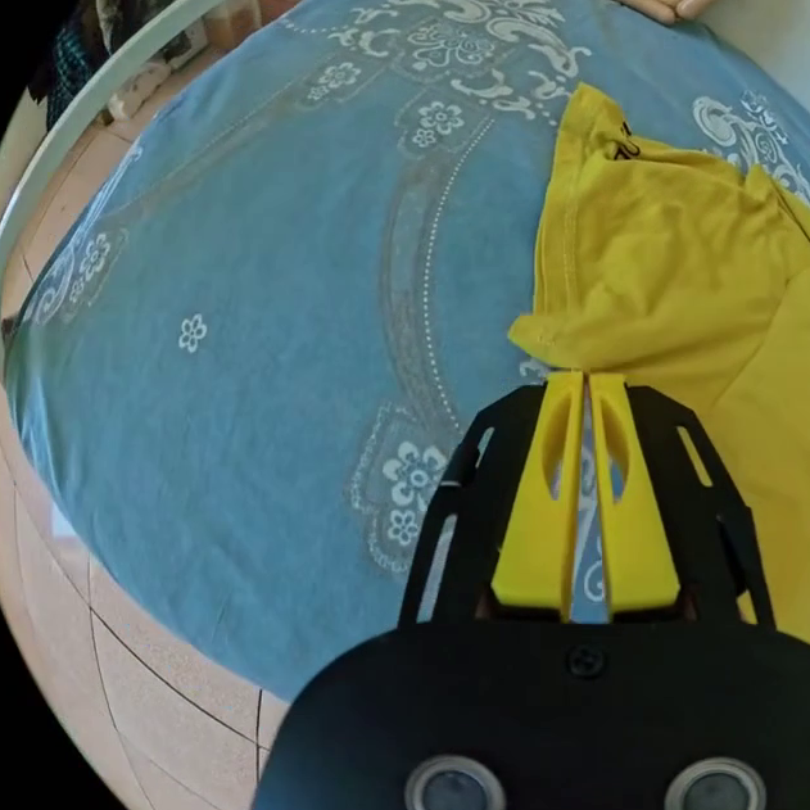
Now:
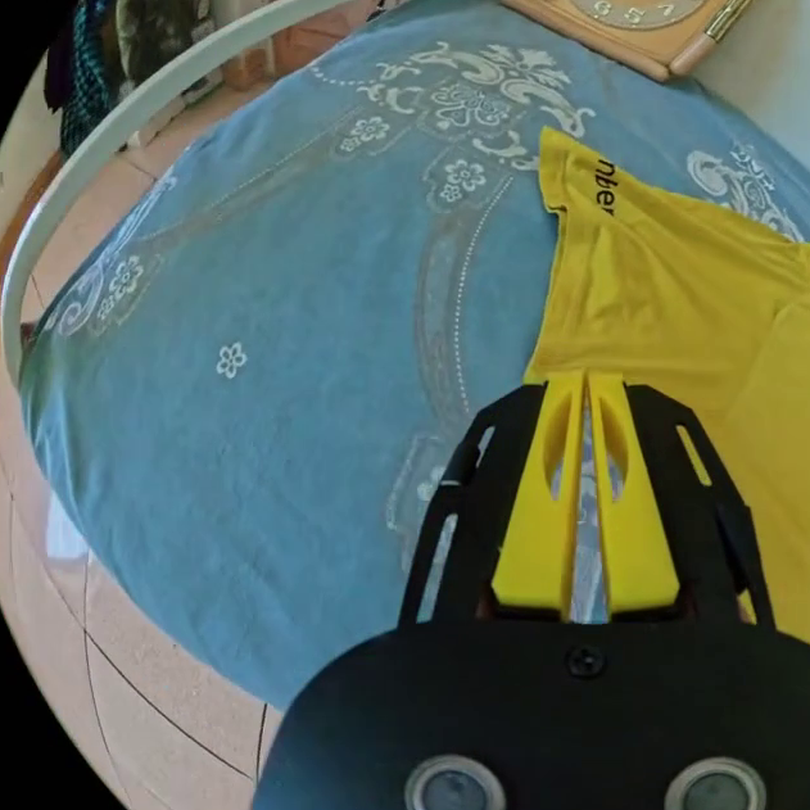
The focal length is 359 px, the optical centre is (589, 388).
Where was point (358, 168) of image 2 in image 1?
[327, 118]
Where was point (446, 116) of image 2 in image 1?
[423, 56]
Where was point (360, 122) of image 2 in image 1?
[329, 69]
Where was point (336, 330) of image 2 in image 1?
[297, 295]
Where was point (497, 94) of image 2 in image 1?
[481, 32]
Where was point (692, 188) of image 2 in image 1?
[698, 137]
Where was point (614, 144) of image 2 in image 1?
[611, 85]
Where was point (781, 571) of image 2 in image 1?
[775, 553]
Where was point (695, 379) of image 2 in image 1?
[693, 345]
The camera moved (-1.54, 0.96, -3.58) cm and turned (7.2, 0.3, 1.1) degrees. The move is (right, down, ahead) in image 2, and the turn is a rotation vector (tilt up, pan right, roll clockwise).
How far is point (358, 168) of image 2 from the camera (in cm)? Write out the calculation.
Same point in image 1: (327, 118)
Lens distortion: too large to triangulate
Estimated depth ≈ 32.1 cm
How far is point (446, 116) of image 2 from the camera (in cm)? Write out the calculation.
Same point in image 1: (423, 56)
Lens distortion: too large to triangulate
Estimated depth ≈ 39.1 cm
